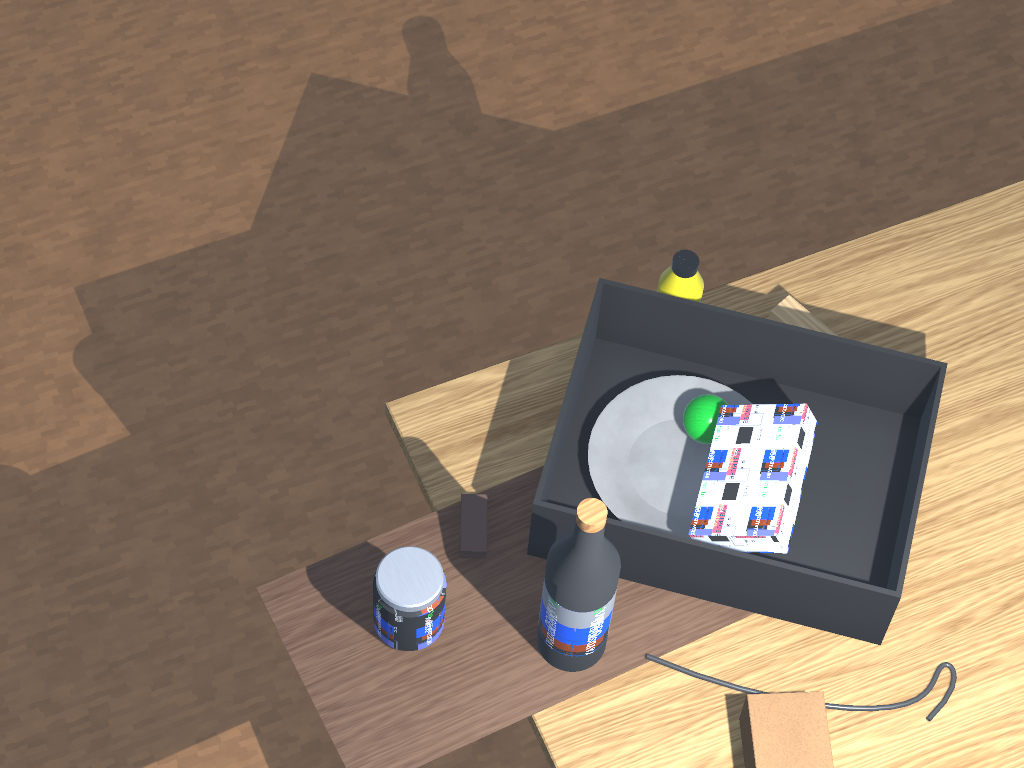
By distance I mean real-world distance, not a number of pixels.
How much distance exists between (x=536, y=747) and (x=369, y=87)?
3.925 feet

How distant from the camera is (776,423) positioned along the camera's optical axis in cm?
263.2

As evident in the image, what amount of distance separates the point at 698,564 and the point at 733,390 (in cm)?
26.0

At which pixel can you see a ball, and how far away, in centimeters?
(702, 417), 268.9 centimeters

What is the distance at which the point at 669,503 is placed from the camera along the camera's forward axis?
2690 millimetres

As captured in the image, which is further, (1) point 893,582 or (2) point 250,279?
(2) point 250,279

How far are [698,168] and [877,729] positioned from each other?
5.062 feet

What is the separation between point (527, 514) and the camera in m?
2.683

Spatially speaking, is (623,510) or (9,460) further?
(9,460)

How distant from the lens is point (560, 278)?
3808 millimetres

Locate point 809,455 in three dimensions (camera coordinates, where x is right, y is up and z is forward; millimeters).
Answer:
(327, -79, 2634)

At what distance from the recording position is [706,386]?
9.022 ft

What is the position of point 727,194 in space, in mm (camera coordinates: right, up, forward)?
(351, 309, 3907)

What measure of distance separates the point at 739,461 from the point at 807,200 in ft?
4.463

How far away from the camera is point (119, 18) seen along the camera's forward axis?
158.81 inches

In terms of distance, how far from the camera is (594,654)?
2566 mm

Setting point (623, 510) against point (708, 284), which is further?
point (708, 284)

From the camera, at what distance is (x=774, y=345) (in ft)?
8.914
